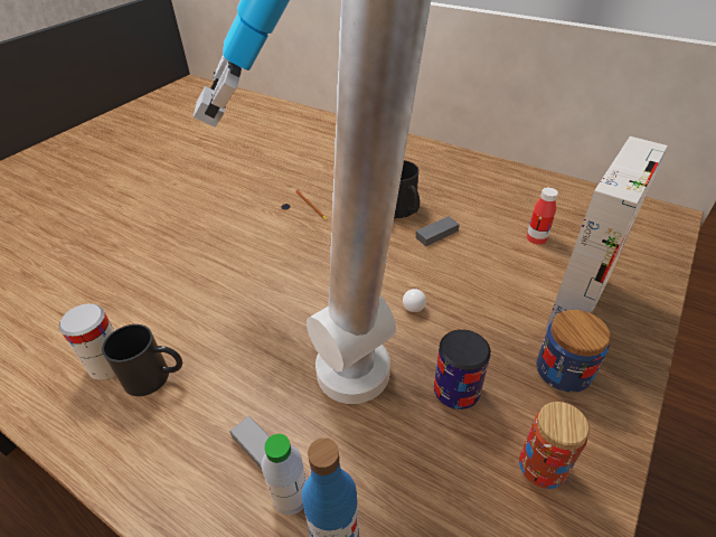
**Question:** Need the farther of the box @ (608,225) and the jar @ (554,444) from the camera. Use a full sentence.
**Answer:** Between the box @ (608,225) and the jar @ (554,444), the more distant from the lens is the box.

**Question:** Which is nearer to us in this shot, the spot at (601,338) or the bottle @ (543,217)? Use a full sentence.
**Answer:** Comparing how far the spot at (601,338) and the bottle @ (543,217) are from the camera, the nearer is the spot at (601,338).

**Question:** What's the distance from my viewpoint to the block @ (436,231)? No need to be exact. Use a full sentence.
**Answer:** The depth at the block @ (436,231) is 106 centimetres.

